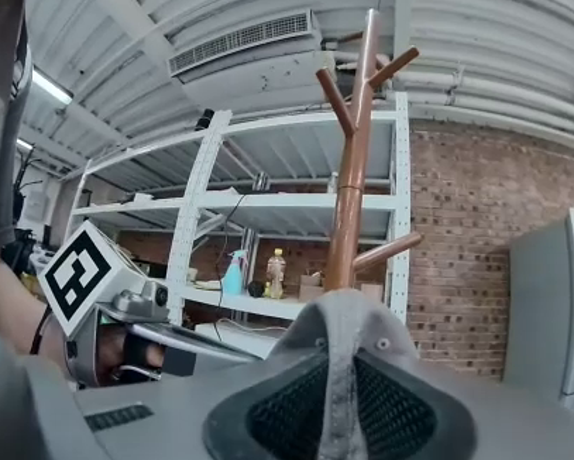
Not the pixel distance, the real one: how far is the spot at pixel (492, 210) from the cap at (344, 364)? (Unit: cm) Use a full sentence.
From the spot at pixel (492, 210) to the cap at (344, 364) it is 166.9 centimetres.
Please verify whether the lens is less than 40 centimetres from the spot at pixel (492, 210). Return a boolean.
false
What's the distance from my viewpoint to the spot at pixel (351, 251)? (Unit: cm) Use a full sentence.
The spot at pixel (351, 251) is at a depth of 22.4 centimetres.
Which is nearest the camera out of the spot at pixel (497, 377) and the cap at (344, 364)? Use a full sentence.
Of the two, the spot at pixel (497, 377) and the cap at (344, 364), the one nearest the camera is the cap at (344, 364).
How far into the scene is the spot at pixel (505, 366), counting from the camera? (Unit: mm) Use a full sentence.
The range from the camera to the spot at pixel (505, 366) is 677 millimetres.
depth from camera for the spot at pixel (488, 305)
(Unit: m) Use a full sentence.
From the viewpoint of this photo, the spot at pixel (488, 305) is 0.887 metres away.
